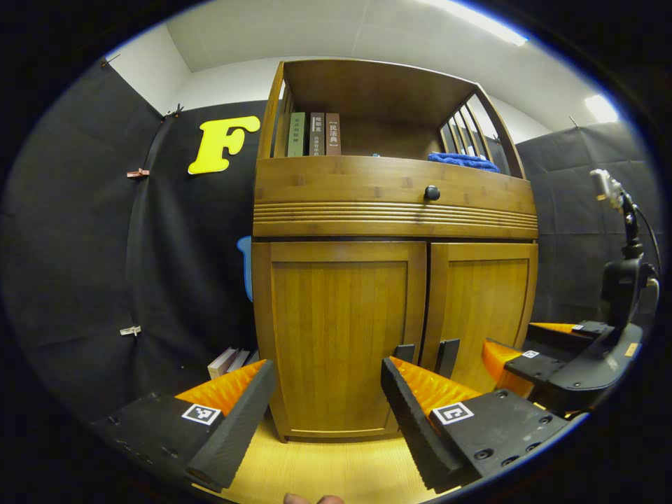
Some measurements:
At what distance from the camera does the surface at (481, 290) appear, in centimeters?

35.5 centimeters

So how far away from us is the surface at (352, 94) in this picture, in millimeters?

567 millimeters

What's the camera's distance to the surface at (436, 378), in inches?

4.0 inches

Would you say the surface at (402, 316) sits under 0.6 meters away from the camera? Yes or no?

Yes

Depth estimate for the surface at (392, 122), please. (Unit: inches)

29.2 inches

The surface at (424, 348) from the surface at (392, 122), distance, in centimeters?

88.3 centimeters

